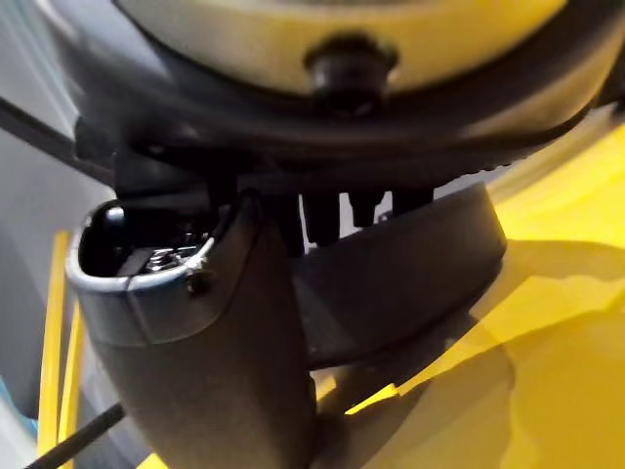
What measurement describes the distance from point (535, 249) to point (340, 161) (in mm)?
107

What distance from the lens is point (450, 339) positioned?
0.325 feet

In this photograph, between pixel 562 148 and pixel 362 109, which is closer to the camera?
pixel 362 109

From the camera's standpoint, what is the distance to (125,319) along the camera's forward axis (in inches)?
2.08

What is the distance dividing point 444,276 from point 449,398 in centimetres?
3.8

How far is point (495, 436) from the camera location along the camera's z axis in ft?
0.233

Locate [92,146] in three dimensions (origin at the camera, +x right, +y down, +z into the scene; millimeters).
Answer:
(-49, -20, 64)

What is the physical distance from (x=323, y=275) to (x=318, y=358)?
2.8 centimetres

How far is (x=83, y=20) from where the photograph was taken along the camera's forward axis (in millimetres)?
43

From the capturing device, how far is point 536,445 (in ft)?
0.215

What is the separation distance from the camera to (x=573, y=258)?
0.110 meters

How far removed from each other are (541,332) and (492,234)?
0.122 ft

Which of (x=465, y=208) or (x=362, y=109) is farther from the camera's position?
(x=465, y=208)

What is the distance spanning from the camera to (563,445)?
0.063m

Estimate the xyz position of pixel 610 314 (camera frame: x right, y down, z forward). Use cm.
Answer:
(8.5, 2.2, 8.4)

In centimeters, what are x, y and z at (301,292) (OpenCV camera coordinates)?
(-0.5, 1.7, 9.3)

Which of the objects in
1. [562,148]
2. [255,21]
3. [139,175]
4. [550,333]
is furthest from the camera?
[562,148]

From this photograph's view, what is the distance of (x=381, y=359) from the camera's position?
0.104 m

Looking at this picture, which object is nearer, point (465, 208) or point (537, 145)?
point (537, 145)

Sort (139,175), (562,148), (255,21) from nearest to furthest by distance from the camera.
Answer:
(255,21) → (139,175) → (562,148)

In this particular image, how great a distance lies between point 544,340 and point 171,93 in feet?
0.362

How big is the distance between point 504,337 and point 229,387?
0.082 m

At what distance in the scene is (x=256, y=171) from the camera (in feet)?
0.213
